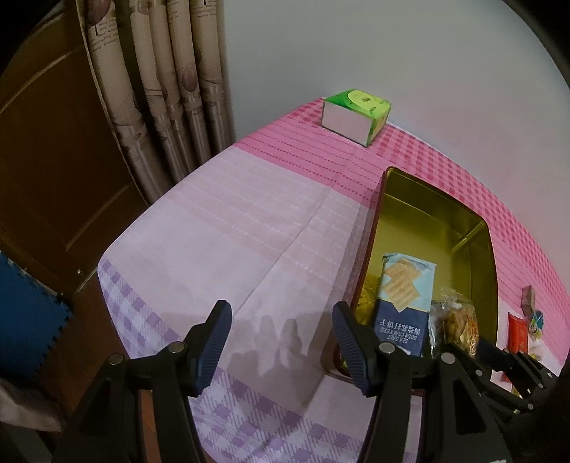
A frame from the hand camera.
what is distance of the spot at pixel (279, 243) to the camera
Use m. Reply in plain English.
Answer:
The spot at pixel (279, 243) appears at a camera distance of 0.226 m.
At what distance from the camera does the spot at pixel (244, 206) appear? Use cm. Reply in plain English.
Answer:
The z-distance from the camera to the spot at pixel (244, 206) is 25.0 cm.
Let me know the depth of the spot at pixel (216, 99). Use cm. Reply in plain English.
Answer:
From the lens, the spot at pixel (216, 99) is about 59.9 cm away.
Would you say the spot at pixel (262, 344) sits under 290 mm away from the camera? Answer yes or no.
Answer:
yes
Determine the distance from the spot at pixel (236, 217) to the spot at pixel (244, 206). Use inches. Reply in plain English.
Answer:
Measured in 3D, the distance from the spot at pixel (236, 217) to the spot at pixel (244, 206) is 0.8 in.
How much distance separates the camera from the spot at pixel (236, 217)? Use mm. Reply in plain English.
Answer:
The spot at pixel (236, 217) lies at roughly 241 mm from the camera.
